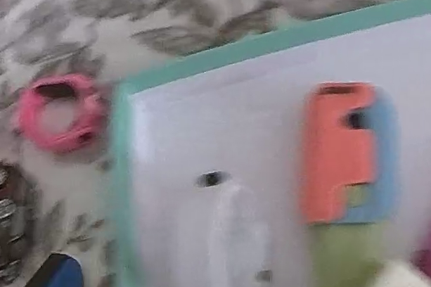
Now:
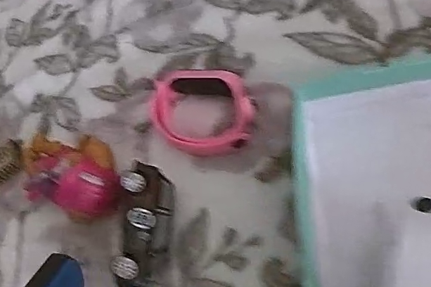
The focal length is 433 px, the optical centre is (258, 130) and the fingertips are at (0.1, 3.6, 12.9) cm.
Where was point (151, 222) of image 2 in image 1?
[8, 213]
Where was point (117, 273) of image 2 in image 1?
out of view
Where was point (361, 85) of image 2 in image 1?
[179, 73]
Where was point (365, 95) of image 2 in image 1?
[190, 82]
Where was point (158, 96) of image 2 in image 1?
[25, 102]
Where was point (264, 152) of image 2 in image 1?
[109, 144]
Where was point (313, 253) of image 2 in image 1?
[130, 232]
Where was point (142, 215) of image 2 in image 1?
[1, 207]
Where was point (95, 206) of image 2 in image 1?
out of view
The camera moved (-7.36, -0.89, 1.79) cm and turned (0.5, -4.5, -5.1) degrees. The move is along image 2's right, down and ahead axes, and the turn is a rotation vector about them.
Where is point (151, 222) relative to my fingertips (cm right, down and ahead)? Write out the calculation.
Match in image 1: (8, 213)
Lens distortion: too large to triangulate
Depth by eye ≈ 20.3 cm
Right of the camera ≈ -5.2 cm
Down from the camera ≈ 4.5 cm
From the fingertips = (right, down, depth) - fingertips = (-5.2, 4.5, 20.3) - (0.1, 3.6, 12.9) = (-5.3, 0.9, 7.4) cm
Would closing now pinch that exact spot? no
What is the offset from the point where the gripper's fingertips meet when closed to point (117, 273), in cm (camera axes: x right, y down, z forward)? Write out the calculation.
Match in image 1: out of view, so can't triangulate
Depth by eye ≈ 18.6 cm
Right of the camera ≈ -6.6 cm
Down from the camera ≈ 6.6 cm
From the fingertips = (right, down, depth) - fingertips = (-6.6, 6.6, 18.6) - (0.1, 3.6, 12.9) = (-6.7, 3.0, 5.7) cm
Would closing now pinch that exact spot? no
